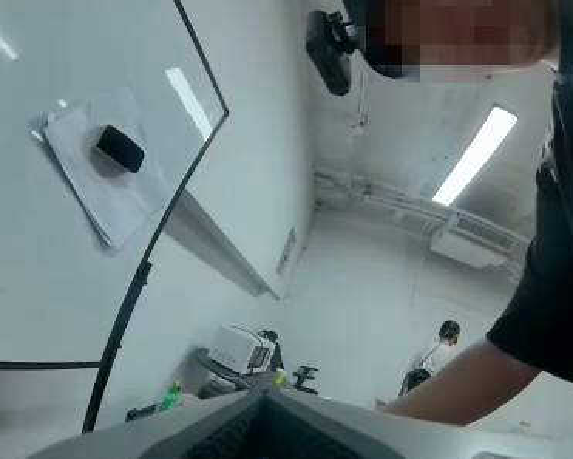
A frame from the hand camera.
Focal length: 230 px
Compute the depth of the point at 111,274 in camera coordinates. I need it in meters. 0.469
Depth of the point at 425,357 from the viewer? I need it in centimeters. 153.8
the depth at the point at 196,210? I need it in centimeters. 110.8
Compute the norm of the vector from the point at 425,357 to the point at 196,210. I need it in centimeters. 195.8
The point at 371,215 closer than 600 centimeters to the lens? yes
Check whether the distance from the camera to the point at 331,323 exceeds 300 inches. no
